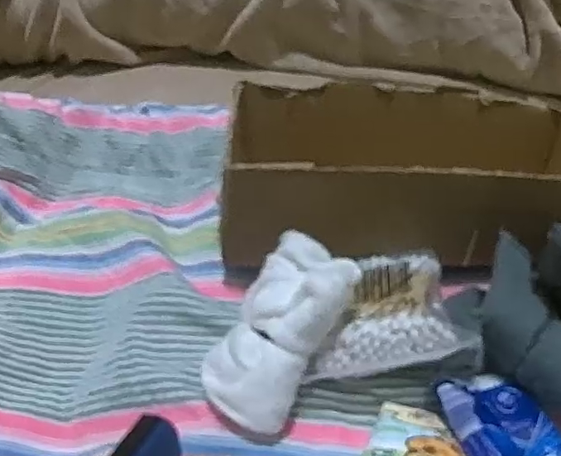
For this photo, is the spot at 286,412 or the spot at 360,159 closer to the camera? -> the spot at 286,412
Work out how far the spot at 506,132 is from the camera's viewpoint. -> 36.1 cm
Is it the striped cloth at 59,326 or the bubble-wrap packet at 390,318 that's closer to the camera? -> the bubble-wrap packet
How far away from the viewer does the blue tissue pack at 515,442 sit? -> 19.9 cm
